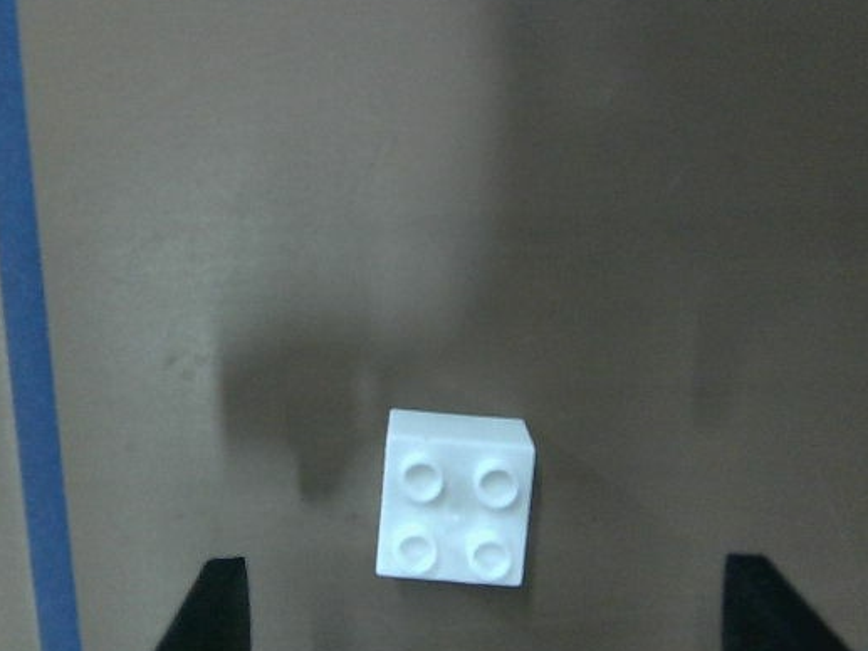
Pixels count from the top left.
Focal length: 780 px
Q: Give the vertical distance between the gripper's pointing direction and the white block located at (455,497) in the hand-mounted camera view. Report lengths in millimetres.
A: Up: 11 millimeters
Q: tcp to the white block located at (455,497) along the approach axis, how far
Report lengths in millimetres.
A: 8 millimeters
Q: Lateral offset, tool tip to the white block located at (455,497) (millimetres)?
A: Left: 7 millimeters
